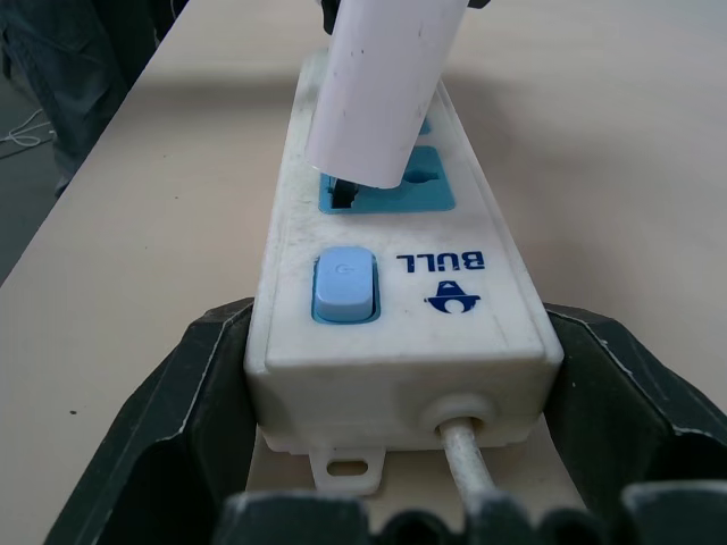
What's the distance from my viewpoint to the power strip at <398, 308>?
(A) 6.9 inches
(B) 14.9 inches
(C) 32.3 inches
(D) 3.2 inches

(D)

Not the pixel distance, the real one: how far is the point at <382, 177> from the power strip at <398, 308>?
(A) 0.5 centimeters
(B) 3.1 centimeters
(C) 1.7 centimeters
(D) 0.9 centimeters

(B)

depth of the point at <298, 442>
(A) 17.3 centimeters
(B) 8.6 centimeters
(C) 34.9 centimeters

(B)

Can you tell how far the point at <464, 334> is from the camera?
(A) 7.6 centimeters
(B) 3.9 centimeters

(A)

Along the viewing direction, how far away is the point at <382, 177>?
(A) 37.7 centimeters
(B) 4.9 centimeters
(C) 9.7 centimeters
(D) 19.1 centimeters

(C)

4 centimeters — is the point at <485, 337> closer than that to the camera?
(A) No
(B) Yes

(A)

